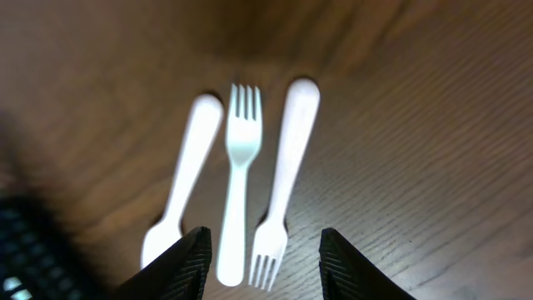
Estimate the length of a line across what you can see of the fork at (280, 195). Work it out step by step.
True size ≈ 15.9 cm
Opposite edges: (262, 277), (307, 79)
Size in the image = √((307 − 262)² + (277 − 79)²) = 203 px
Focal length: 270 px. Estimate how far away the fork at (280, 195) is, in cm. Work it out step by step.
Depth = focal length × true size ÷ size in the image = 270 × 15.9 ÷ 203 = 21.1 cm
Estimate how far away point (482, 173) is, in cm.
18.1
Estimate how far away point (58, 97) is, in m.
0.220
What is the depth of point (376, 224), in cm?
19.9
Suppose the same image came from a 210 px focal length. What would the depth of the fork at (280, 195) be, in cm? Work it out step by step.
Depth = focal length × true size ÷ size in the image = 210 × 15.9 ÷ 203 = 16.4 cm
